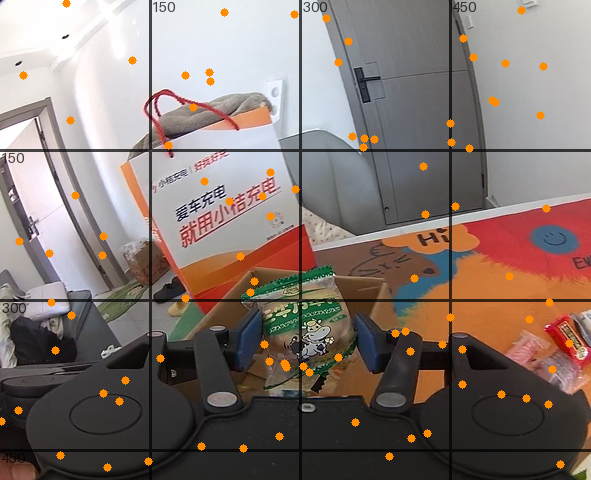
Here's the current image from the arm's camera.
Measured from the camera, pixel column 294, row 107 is 169.7 cm away.
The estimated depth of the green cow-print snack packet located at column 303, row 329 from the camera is 12.3 cm.
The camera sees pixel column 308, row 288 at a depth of 14.1 cm.
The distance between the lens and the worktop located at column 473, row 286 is 31.7 cm.
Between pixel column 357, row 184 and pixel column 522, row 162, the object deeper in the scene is pixel column 522, row 162.
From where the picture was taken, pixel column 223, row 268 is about 39.5 cm away.
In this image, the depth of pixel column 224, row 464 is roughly 3.8 cm.
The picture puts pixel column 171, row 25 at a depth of 147.8 cm.
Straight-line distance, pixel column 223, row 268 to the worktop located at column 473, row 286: 33.8 cm.
